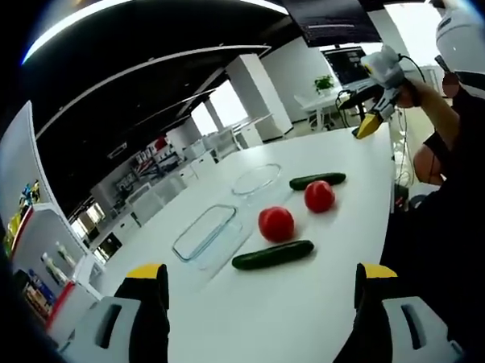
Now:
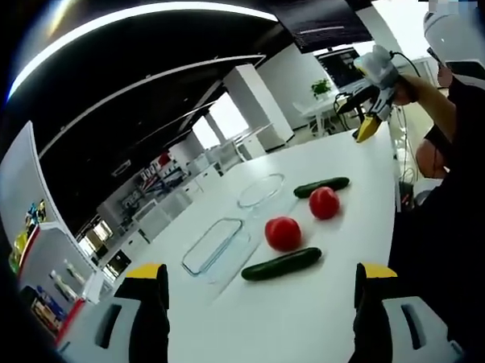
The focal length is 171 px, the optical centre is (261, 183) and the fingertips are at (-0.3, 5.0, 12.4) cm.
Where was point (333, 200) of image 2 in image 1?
[328, 194]
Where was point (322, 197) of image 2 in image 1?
[318, 191]
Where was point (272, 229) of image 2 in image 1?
[266, 219]
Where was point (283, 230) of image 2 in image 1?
[276, 221]
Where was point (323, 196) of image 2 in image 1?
[319, 190]
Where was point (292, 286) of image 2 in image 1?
[283, 277]
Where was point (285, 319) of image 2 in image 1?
[275, 311]
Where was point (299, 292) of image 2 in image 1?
[290, 284]
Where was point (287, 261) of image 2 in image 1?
[279, 252]
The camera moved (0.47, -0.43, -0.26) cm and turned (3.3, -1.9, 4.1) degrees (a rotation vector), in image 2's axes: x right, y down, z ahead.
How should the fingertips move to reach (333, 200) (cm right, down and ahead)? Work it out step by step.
Same point in image 1: (328, 194)
Lens distortion: small
Corrected for the turn = (328, 194) rotated by (-3.3, 1.9, -4.1) degrees = (336, 199)
Disparity in x = 336 - 333 = 3 px, too small to triangulate
Depth by eye ≈ 32.8 cm
Right of the camera ≈ 14.8 cm
Down from the camera ≈ 3.5 cm
From the fingertips = (right, down, depth) - fingertips = (14.8, 3.5, 32.8) - (-0.3, 5.0, 12.4) = (15.1, -1.5, 20.4) cm
If I closed now, would that point be between the fingertips? no
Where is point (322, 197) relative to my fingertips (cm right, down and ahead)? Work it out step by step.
Same point in image 1: (318, 191)
Lens distortion: small
Corrected for the turn = (318, 191) rotated by (-3.3, 1.9, -4.1) degrees = (325, 197)
Disparity in x = 325 - 322 = 3 px, too small to triangulate
Depth by eye ≈ 33.3 cm
Right of the camera ≈ 12.6 cm
Down from the camera ≈ 2.9 cm
From the fingertips = (right, down, depth) - fingertips = (12.6, 2.9, 33.3) - (-0.3, 5.0, 12.4) = (12.9, -2.1, 20.9) cm
If I closed now, would that point be between the fingertips? no
